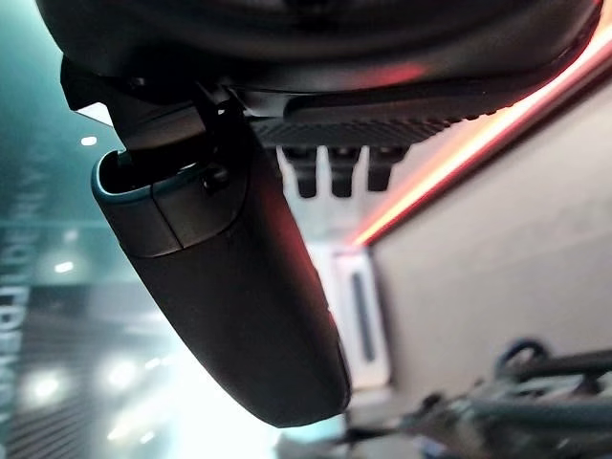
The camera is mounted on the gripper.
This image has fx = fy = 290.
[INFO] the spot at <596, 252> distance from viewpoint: 0.524 m.
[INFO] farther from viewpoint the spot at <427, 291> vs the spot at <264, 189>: The spot at <427, 291>.
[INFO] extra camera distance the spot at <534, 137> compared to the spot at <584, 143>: 0.091 m.
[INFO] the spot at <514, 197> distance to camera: 0.674 m.
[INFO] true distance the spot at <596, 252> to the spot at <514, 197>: 0.199 m.
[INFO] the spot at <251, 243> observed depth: 0.067 m.
